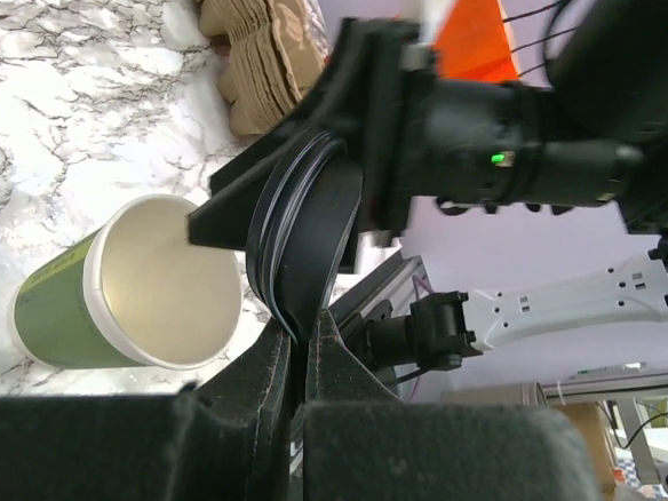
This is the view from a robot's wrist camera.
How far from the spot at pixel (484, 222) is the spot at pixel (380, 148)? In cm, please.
68.1
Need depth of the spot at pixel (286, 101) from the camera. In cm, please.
40.9
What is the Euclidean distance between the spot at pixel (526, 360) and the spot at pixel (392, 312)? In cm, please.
30.4
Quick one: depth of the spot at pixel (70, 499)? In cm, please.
2.9
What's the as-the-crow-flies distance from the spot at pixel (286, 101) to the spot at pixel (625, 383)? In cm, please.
73.0
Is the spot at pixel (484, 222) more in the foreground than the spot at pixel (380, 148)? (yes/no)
No.
